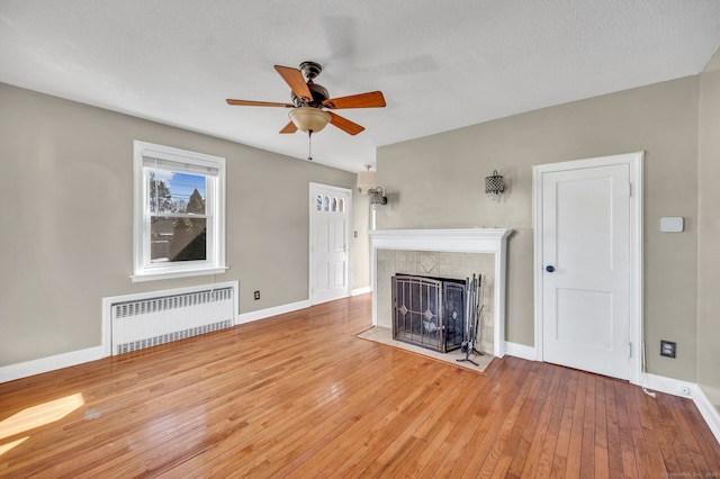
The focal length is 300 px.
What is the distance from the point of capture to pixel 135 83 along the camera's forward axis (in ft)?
8.37

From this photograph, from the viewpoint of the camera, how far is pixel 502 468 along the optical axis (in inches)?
65.2

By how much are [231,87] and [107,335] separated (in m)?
2.77

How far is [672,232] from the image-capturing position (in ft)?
7.89

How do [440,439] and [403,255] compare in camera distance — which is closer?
[440,439]

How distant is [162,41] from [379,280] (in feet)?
10.5

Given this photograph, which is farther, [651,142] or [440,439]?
[651,142]

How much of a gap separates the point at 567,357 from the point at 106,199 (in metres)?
4.82

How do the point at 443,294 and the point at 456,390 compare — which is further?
the point at 443,294

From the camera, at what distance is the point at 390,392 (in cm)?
243

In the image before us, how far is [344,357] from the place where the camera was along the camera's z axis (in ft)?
10.2

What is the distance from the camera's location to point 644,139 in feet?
8.30

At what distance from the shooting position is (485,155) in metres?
3.36

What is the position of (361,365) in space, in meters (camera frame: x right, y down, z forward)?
(0.02, 1.21, 2.91)

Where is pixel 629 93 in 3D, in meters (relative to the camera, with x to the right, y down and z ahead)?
(2.31, -1.25, 2.59)

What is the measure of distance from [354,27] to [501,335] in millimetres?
3031

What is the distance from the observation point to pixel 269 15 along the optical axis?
176 centimetres

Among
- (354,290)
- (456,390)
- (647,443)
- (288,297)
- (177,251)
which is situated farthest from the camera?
(354,290)

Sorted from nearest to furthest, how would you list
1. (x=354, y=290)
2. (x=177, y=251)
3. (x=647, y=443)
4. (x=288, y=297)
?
1. (x=647, y=443)
2. (x=177, y=251)
3. (x=288, y=297)
4. (x=354, y=290)

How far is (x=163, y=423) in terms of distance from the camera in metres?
2.04

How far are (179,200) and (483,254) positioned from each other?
11.9 feet

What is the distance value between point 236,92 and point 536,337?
3.68 meters

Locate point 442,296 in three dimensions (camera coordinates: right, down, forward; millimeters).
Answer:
(895, 615, 3281)
